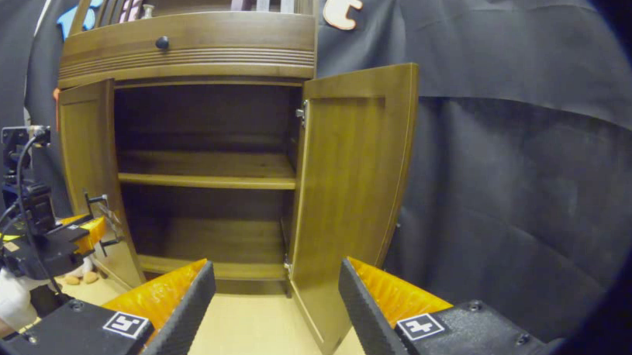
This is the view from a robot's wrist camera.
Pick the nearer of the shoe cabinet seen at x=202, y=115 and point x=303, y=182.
Point x=303, y=182.

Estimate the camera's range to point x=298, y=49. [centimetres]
Around 40.3 cm.

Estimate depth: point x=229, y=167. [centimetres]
Around 57.5 cm.

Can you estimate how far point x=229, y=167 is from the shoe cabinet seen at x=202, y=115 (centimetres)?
Around 31.6 cm.

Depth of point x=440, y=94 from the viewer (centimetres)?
Around 87.5 cm.

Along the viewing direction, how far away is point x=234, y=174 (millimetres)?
Around 533 mm.

